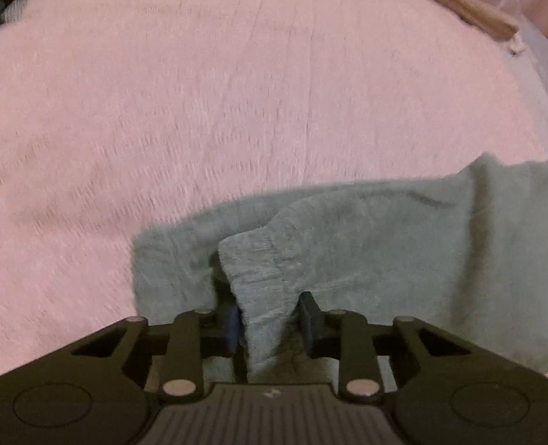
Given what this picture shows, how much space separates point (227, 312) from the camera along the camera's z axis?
10.9cm

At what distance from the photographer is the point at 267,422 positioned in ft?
0.171

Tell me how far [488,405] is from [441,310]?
0.133 metres

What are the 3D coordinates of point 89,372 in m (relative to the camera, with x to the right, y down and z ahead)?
(-0.044, 0.034, 0.057)

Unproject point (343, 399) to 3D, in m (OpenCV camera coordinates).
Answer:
(0.015, 0.038, 0.059)

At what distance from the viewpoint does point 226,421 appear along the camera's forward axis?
0.052 meters

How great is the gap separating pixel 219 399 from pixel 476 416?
5.5 centimetres

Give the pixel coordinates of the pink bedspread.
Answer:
[196,103]

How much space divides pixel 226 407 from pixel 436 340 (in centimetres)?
6.2

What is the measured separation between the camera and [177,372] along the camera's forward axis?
6.6cm

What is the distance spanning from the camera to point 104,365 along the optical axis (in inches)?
2.40

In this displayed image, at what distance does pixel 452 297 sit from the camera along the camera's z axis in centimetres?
17.1

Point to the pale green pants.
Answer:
(385, 242)

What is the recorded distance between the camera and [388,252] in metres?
0.171

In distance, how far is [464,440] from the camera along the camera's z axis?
40mm
